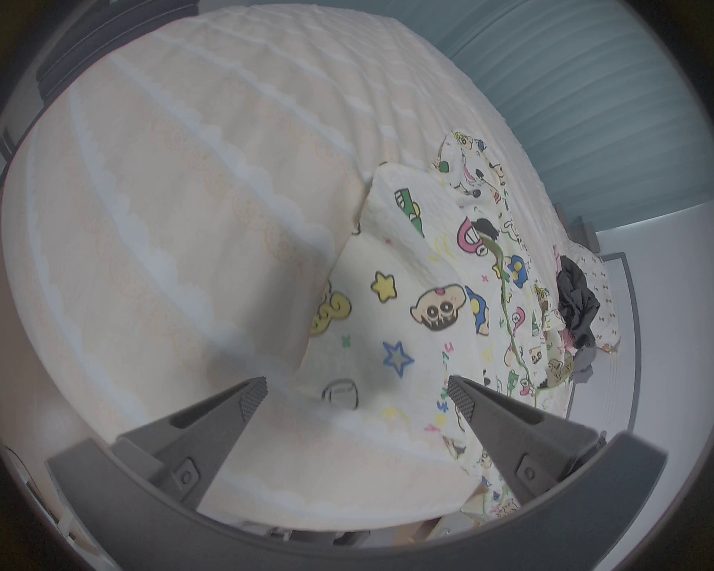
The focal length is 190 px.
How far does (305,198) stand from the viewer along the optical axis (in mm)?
119

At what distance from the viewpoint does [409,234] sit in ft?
0.426

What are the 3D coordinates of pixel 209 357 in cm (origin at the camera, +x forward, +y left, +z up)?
(8.3, 7.7, -3.8)

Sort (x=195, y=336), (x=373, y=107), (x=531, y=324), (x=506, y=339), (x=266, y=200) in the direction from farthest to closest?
(x=531, y=324)
(x=506, y=339)
(x=373, y=107)
(x=266, y=200)
(x=195, y=336)

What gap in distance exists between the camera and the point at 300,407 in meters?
0.098

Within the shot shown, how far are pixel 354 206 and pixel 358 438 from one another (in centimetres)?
16.4

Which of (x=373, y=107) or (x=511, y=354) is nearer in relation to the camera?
(x=373, y=107)

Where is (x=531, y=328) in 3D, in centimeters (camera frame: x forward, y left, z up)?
(24.8, -29.4, -7.3)

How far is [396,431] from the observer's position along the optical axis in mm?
119

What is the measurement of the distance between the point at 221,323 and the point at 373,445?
0.131 meters

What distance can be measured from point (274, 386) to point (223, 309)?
5.0 centimetres

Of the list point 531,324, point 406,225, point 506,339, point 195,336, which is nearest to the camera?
point 195,336

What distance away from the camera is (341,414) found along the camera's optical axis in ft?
0.346

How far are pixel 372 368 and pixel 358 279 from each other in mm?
57

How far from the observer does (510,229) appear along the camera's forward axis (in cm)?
23.8

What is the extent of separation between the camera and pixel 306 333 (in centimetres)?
10.5

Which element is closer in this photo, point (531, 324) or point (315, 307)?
point (315, 307)

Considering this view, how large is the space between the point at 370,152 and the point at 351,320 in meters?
0.144

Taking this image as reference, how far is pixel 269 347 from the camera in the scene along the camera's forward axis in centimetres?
9.6

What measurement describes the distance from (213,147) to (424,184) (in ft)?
0.540

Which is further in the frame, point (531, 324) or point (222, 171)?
point (531, 324)

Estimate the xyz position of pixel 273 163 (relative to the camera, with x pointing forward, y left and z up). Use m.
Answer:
(0.112, 0.057, 0.083)

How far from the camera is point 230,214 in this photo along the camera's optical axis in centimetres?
9.7
